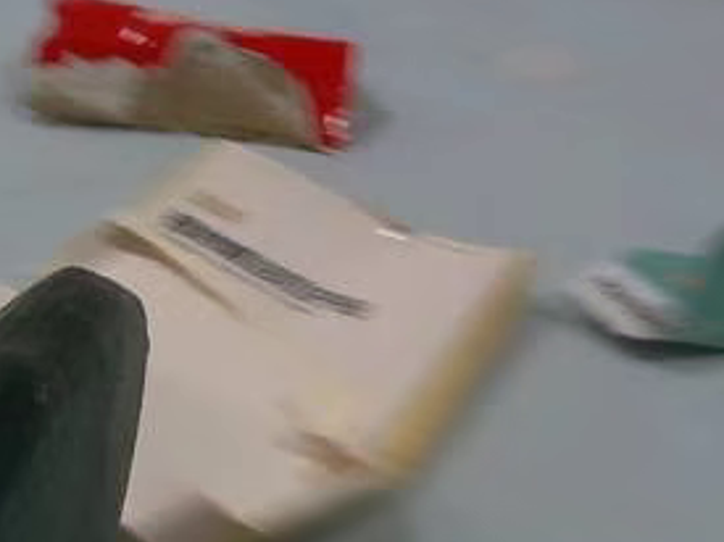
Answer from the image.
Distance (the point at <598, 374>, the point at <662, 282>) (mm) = 40
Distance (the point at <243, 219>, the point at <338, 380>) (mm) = 68
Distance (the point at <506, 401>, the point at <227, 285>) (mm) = 76
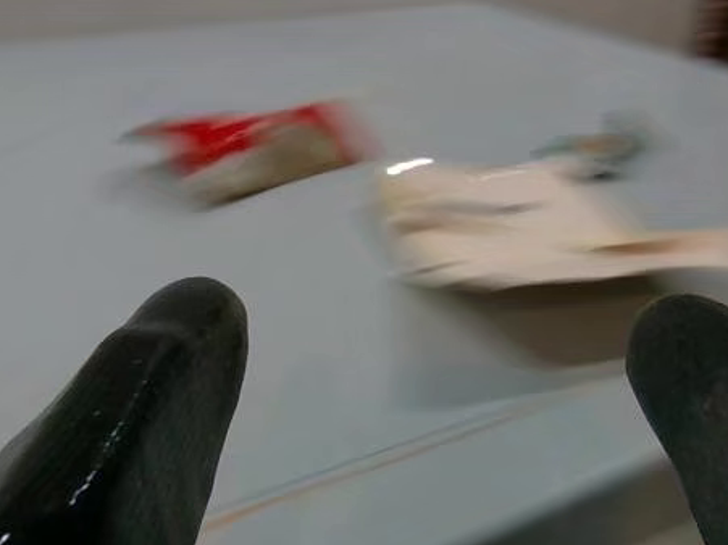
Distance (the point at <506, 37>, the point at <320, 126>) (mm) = 454
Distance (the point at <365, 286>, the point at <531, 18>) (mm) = 702
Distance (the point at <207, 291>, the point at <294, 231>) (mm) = 216
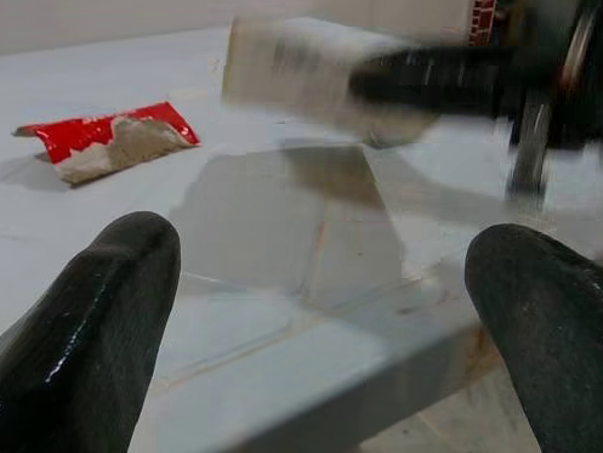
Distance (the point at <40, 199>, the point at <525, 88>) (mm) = 283
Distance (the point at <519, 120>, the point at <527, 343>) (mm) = 129
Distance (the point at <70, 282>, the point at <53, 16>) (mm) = 898
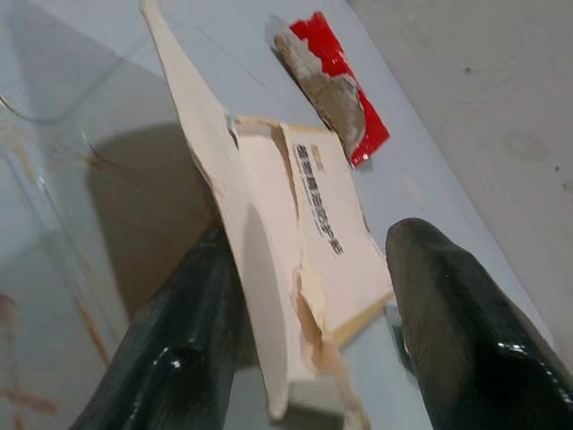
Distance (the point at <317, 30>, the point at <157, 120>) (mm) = 177
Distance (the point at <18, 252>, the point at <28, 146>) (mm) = 30
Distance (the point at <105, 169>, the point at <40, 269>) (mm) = 36
